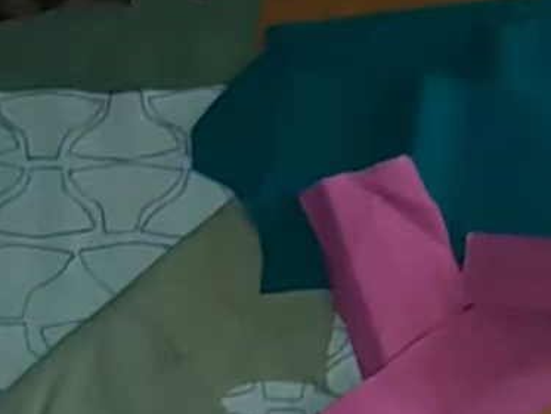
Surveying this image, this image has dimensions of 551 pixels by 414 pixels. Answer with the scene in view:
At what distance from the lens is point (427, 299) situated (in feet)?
2.180

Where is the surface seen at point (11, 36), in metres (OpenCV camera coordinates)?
(-0.223, -0.144, 0.789)

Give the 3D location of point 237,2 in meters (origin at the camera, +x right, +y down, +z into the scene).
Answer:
(-0.032, -0.170, 0.775)

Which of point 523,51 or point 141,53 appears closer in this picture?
point 523,51

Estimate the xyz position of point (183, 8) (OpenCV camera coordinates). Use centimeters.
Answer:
(-7.7, -16.8, 78.7)

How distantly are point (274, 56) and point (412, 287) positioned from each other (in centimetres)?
21.7

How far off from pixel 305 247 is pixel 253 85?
0.460ft

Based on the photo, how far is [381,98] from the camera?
0.711 m

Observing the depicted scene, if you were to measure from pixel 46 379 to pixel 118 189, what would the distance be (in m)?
0.155

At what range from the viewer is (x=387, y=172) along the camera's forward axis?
687 mm

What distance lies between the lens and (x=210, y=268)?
0.704 metres

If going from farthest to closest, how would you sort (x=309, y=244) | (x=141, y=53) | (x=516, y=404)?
1. (x=141, y=53)
2. (x=309, y=244)
3. (x=516, y=404)

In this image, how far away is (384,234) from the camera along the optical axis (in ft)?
2.217

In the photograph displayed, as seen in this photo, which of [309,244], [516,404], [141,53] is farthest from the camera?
[141,53]

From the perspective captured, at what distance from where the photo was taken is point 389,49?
716 millimetres

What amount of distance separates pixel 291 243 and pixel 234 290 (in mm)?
56

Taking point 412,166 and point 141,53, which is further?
point 141,53

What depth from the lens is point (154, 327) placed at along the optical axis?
691 millimetres

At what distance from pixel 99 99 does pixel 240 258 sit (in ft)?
0.596

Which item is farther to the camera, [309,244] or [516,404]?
[309,244]

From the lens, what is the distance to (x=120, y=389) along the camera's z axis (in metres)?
0.676

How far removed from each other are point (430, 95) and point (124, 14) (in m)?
0.274

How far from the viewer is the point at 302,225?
2.303 ft
